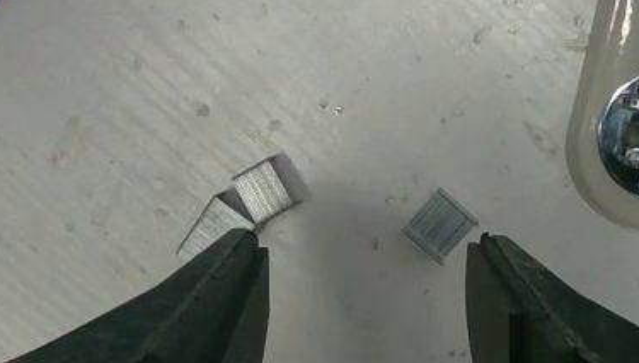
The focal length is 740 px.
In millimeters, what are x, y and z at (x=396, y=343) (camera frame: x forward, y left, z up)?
(178, -19, -39)

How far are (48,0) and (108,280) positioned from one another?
7.0 centimetres

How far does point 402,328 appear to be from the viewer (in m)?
0.177

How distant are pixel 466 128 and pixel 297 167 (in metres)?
0.041

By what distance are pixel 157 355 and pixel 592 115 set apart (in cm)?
11.1

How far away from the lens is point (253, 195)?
173mm

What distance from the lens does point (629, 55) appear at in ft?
0.501

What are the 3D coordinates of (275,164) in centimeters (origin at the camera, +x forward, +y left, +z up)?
(17.7, 1.0, 0.4)

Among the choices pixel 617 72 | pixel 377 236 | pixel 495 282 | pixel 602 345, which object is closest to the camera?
pixel 602 345

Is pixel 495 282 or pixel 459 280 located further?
pixel 459 280

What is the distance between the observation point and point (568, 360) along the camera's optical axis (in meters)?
0.081

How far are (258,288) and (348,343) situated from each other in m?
0.039

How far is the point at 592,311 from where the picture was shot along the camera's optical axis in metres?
0.098

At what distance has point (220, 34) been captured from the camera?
175mm

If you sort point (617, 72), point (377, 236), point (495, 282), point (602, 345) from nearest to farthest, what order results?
1. point (602, 345)
2. point (495, 282)
3. point (617, 72)
4. point (377, 236)

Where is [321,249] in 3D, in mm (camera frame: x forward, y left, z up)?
(178, -1, -16)

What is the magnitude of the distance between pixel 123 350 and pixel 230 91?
0.097 meters

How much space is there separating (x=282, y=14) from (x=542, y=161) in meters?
0.069

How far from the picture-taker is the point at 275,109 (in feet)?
0.575

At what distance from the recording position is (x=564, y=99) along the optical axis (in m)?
0.162

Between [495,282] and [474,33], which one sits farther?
[474,33]

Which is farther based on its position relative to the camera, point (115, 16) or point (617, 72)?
point (115, 16)

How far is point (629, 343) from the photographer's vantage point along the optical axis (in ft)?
0.285
